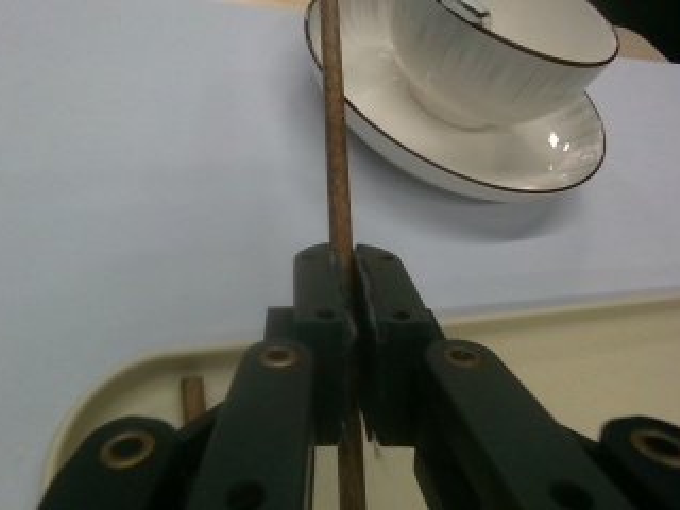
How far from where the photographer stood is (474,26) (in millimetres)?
198

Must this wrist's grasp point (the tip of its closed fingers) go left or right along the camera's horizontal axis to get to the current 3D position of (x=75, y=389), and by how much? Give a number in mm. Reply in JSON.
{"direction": "left", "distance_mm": 82}

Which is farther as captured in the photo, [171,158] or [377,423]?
[171,158]

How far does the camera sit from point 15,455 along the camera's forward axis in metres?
0.12

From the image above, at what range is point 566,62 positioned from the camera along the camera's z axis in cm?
20.9

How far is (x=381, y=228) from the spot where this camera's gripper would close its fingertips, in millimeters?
107

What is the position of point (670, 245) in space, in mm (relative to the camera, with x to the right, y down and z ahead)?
(193, -6, 287)

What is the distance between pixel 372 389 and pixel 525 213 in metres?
0.21

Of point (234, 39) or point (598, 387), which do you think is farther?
point (234, 39)

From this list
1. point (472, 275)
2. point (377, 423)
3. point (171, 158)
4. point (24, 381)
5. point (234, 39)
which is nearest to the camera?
point (377, 423)

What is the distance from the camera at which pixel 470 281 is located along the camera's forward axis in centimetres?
21.7

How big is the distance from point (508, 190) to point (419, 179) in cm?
4.7

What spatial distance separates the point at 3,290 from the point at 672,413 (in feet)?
0.88

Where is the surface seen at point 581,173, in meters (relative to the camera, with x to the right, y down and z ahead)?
(0.122, -0.042, 0.246)

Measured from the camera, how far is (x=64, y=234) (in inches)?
6.31

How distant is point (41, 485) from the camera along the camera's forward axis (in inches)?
4.65

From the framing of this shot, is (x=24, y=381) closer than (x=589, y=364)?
Yes

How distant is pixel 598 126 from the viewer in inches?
10.79

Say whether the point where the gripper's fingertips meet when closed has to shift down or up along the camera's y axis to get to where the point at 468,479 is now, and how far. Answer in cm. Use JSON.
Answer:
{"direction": "down", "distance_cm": 2.0}

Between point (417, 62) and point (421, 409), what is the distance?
0.20m

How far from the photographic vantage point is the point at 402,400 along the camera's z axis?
0.08m

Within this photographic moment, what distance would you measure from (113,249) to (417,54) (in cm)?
16.8

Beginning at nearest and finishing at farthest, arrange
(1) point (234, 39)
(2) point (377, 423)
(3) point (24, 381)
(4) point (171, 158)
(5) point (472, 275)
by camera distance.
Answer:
(2) point (377, 423) < (3) point (24, 381) < (4) point (171, 158) < (5) point (472, 275) < (1) point (234, 39)

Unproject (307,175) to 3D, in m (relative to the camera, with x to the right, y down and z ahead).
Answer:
(-0.016, -0.038, 0.220)

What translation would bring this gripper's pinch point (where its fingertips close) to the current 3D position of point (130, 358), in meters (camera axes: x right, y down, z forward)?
(-0.069, 0.028, 0.033)

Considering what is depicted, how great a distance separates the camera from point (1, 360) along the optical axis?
131 mm

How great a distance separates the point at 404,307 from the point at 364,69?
0.742ft
